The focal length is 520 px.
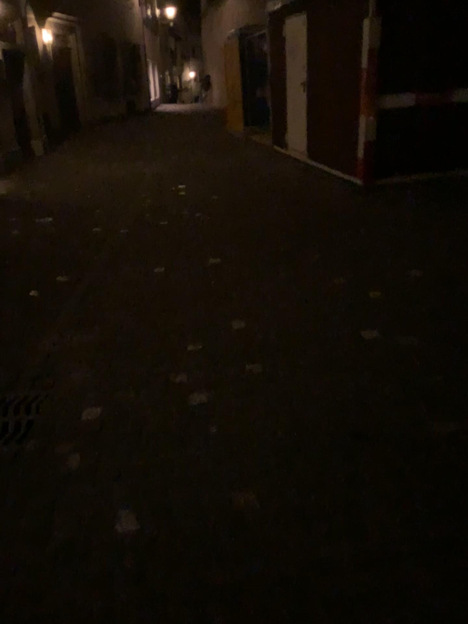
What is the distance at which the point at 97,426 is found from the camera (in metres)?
2.41

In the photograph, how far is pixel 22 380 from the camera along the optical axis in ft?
9.42

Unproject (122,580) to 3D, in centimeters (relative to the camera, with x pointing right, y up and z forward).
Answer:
(-35, -86, 162)

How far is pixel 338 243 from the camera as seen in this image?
4.75m

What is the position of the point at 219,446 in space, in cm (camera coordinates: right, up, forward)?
(-6, -61, 222)

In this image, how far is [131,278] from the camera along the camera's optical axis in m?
4.23

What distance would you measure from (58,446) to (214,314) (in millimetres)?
1498

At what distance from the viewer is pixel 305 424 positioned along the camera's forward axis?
233 centimetres

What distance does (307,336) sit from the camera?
314 centimetres

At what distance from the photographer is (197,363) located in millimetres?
2926

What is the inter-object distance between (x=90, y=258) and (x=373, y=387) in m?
3.10

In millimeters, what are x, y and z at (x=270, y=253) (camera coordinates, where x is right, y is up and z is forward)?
(333, 458, 4562)

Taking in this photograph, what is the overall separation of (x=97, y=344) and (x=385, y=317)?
1.84 metres

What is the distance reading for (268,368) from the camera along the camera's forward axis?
9.27 feet

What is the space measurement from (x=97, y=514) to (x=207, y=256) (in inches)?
117

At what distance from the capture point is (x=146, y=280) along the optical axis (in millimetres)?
4160

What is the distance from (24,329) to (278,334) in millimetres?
1691
